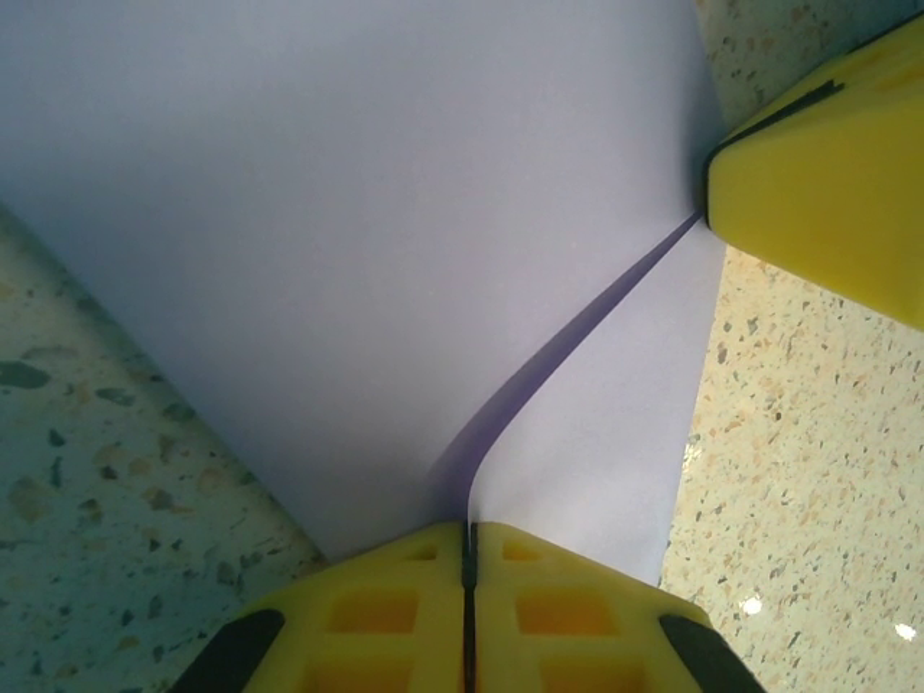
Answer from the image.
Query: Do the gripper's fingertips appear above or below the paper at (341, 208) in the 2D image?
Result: Below.
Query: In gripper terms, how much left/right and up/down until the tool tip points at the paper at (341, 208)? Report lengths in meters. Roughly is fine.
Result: Left: 0.02 metres; up: 0.06 metres.
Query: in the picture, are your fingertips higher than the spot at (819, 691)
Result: Yes.
